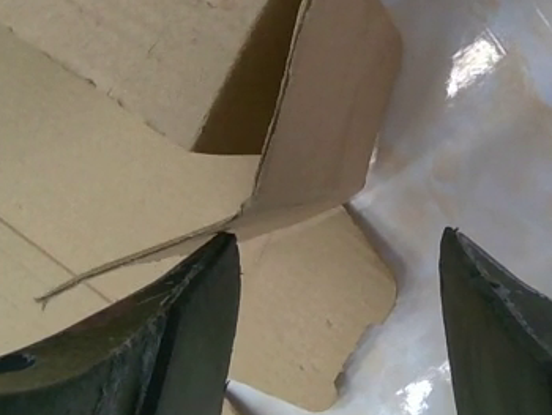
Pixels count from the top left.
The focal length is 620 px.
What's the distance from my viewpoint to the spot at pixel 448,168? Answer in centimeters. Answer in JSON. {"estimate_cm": 18.8}
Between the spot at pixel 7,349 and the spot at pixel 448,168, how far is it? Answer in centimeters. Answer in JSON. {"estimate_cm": 19.7}
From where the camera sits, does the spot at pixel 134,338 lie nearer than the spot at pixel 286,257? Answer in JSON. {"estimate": true}
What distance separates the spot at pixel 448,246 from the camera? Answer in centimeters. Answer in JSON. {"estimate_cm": 13.9}
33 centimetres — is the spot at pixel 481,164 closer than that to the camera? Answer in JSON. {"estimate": true}
